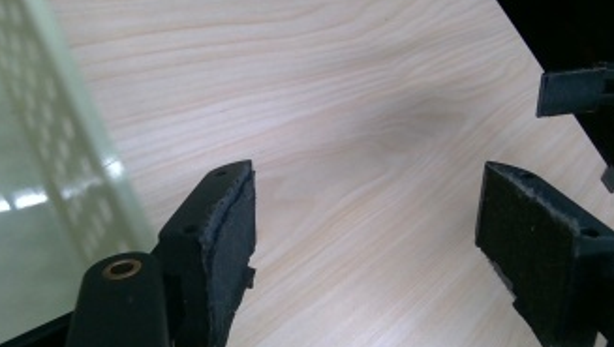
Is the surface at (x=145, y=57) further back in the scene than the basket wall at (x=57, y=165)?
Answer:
Yes
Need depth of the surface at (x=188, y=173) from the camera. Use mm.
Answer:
About 221 millimeters.
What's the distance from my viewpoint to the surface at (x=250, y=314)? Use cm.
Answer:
I'd estimate 20.8 centimeters.
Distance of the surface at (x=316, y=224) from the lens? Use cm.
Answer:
24.7 centimeters, roughly.
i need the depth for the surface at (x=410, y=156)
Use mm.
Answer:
The depth is 310 millimeters.
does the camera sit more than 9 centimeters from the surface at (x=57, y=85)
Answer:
Yes
